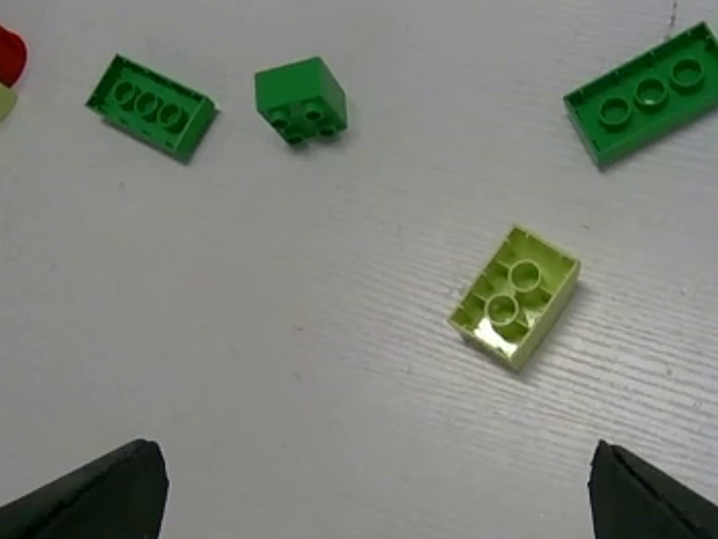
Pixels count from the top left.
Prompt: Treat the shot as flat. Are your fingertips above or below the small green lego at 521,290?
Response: Below

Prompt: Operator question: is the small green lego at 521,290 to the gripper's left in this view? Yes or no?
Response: No

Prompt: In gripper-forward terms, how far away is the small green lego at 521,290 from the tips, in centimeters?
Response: 14.0

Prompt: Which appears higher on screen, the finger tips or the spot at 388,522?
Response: The finger tips

